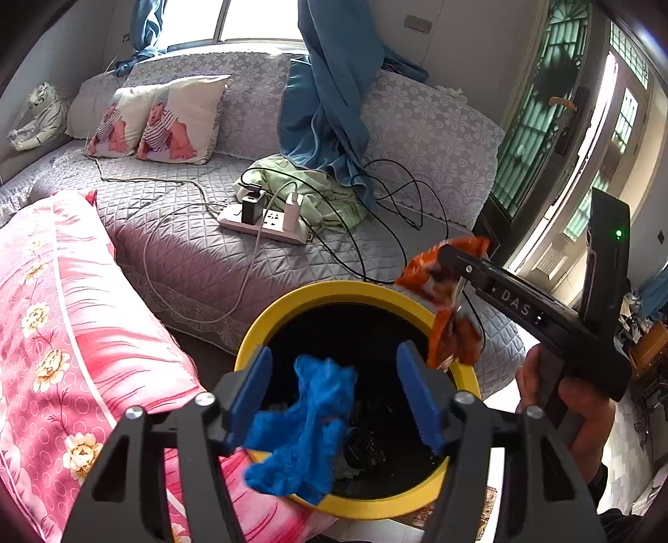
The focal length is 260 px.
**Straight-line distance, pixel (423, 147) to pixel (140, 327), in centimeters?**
92.4 cm

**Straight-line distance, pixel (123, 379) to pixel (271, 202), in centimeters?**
48.7 cm

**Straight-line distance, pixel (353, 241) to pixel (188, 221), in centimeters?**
37.7 cm

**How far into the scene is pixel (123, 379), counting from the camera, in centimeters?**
14.8 cm

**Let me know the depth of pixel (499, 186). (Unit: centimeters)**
100.6 cm

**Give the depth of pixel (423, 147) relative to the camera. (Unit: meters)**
0.769 m

